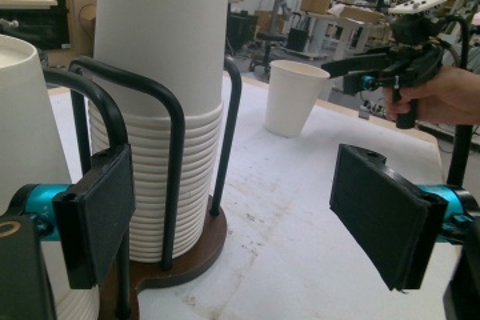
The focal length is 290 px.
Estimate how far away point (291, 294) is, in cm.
19.5
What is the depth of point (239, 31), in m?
3.573
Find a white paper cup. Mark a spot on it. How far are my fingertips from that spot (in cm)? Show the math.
Where the fingertips would meet: pixel (232, 178), depth: about 11.4 cm
White paper cup: pixel (296, 82), depth: about 36.5 cm
Forward = object depth - fingertip depth = 36.5 - 11.4 = 25.1 cm
Right of the fingertips: about 10.2 cm
Down from the fingertips: about -10.6 cm
Distance = sqrt(forward^2 + right^2 + down^2) = sqrt(25.1^2 + 10.2^2 + (-10.6)^2) = 29.1 cm
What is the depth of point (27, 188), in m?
0.072
